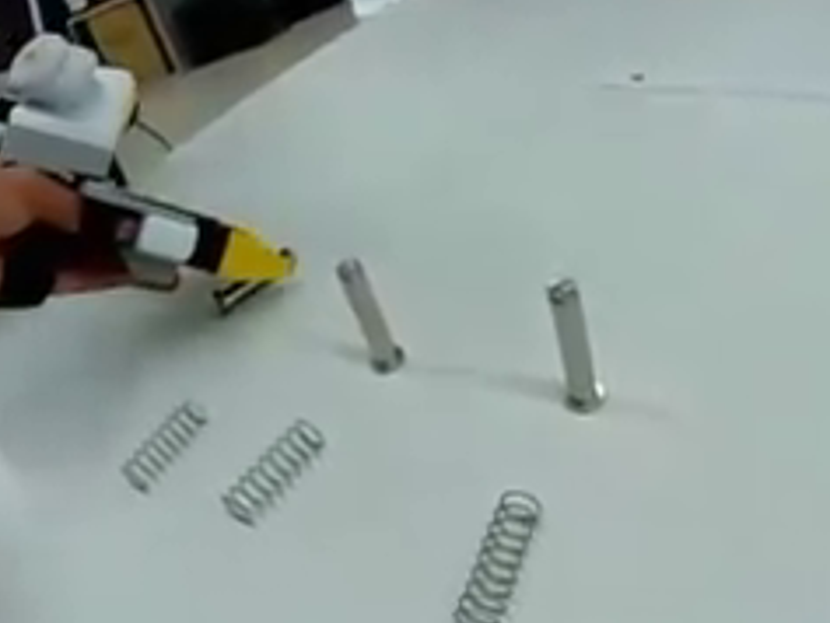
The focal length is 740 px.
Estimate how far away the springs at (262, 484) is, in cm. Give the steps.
True span ~ 5.7 cm
Edges: (230, 517), (316, 430)
Span in the image = sqrt((316 - 230)**2 + (517 - 430)**2) = 122 px
Depth = focal length * true span / span in the image = 740 * 5.7 / 122 = 34.6 cm
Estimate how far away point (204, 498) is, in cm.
33.5
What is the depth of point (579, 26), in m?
0.69
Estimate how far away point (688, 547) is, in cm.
23.7
